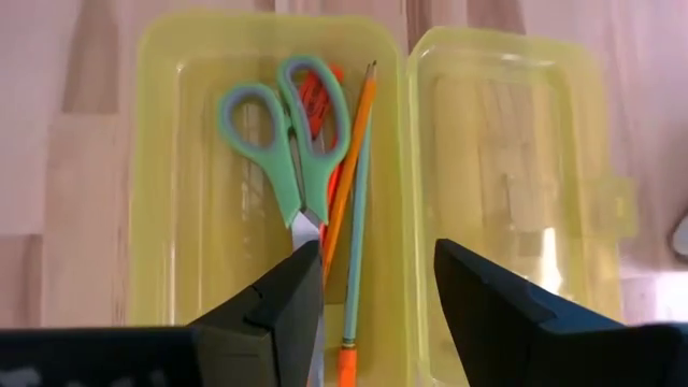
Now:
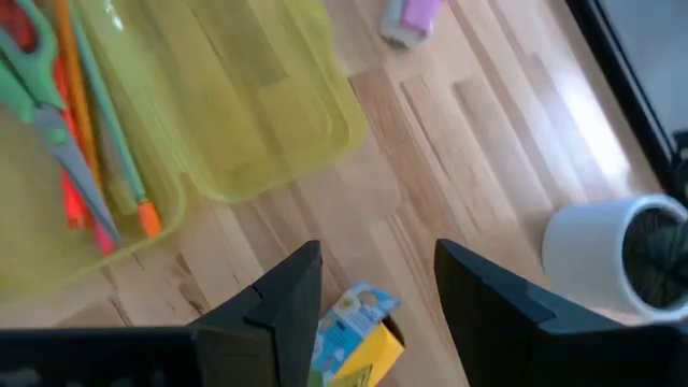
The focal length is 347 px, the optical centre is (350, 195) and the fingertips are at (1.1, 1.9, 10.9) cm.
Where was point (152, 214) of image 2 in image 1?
[352, 364]
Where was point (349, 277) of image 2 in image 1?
out of view
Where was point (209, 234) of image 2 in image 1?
out of view
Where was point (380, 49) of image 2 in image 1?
[659, 262]
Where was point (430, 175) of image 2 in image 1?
out of view
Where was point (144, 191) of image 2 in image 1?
[354, 336]
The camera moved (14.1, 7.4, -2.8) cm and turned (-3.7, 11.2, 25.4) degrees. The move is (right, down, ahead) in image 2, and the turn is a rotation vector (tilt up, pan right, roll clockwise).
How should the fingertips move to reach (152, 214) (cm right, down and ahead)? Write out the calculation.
In image 1: (352, 364)
Lens distortion: small
With the camera's turn undone = (352, 364) rotated by (3.7, -11.2, -25.4) degrees = (353, 335)
Parallax in x = 353 - 152 = 201 px
Pixels from centre = 353 - 350 = 3 px
Depth = (focal length · move right - pixels from centre · move ahead) / parallax = (347 · 14.1 - 3 · (-2.8)) / 201 = (4892.7 - (-8.4)) / 201 = 4901.1 / 201 = 24.4 cm
Right of the camera ≈ -14.1 cm
Down from the camera ≈ 1.4 cm
From the fingertips = (right, down, depth) - fingertips = (-14.1, 1.4, 24.4) - (1.1, 1.9, 10.9) = (-15.2, -0.5, 13.5) cm
Would closing now pinch that exact spot? no
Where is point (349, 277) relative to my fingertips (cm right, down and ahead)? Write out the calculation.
In image 1: out of view, so can't triangulate
Depth ≈ 28.4 cm
Right of the camera = (x - centre x) · depth / focal length = (349 - 350) · 28.4 / 347 = -0.1 cm
Down from the camera = (y - centre y) · depth / focal length = (277 - 195) · 28.4 / 347 = 6.7 cm
From the fingertips = (right, down, depth) - fingertips = (-0.1, 6.7, 28.4) - (1.1, 1.9, 10.9) = (-1.2, 4.8, 17.5) cm
Would closing now pinch that exact spot? no
